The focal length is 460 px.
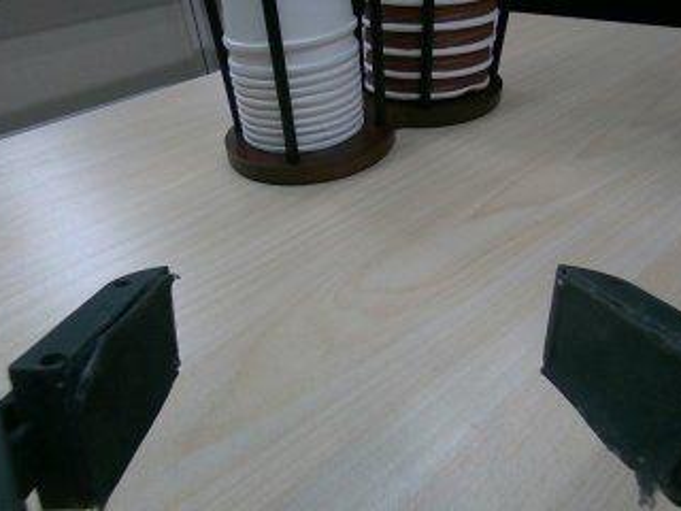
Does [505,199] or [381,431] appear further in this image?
[505,199]

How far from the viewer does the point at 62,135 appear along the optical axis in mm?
354

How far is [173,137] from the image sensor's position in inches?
12.97

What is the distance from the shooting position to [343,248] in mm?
208

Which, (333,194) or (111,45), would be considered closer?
(333,194)

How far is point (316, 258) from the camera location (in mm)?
205

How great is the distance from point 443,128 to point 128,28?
1365mm

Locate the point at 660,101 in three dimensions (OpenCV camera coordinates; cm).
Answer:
(20.8, -10.0, 30.5)

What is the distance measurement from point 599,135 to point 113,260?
0.276 m

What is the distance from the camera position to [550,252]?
195 millimetres

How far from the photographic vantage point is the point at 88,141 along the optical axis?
0.339 metres

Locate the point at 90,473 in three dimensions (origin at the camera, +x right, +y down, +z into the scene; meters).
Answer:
(-0.035, 0.030, 0.062)

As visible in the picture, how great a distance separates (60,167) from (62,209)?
0.216 ft

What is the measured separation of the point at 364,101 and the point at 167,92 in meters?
0.212

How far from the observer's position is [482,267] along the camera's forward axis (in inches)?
7.53

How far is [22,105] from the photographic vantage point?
4.050ft

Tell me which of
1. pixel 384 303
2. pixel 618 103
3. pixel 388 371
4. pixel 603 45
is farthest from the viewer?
pixel 603 45

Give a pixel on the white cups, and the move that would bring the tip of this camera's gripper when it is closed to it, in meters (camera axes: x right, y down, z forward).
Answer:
(301, 86), offset (-0.026, -0.095, 0.125)
